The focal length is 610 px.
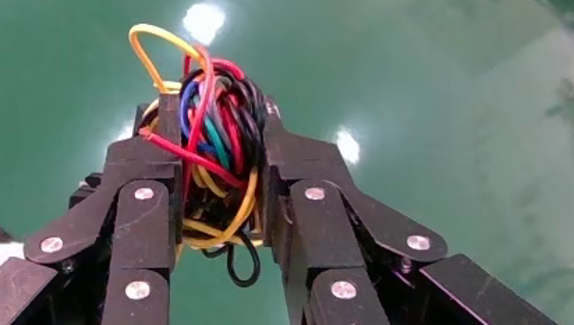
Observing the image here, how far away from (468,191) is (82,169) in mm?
1970

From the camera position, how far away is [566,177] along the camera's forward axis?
393.7 cm

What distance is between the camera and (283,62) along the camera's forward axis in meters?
2.336

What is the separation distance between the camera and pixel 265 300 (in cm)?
168.0

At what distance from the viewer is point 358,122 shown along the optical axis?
8.301ft

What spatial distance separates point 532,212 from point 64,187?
2598mm

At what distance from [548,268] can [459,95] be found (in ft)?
3.091

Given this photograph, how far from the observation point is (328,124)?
234.4 cm

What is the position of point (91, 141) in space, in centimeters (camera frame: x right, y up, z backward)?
(-50.2, 5.1, -150.5)

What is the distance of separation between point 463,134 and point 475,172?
22.1 cm

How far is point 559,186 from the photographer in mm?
3785

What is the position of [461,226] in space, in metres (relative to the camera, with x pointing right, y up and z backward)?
(0.706, -0.259, -2.711)

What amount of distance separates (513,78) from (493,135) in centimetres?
91.9

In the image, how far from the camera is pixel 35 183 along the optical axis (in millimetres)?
1335

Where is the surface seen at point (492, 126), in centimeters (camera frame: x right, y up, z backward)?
(109.4, 20.6, -354.0)

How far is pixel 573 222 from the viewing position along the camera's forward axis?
143.88 inches

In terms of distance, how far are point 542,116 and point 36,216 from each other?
12.080 ft

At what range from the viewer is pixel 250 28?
228.2 cm
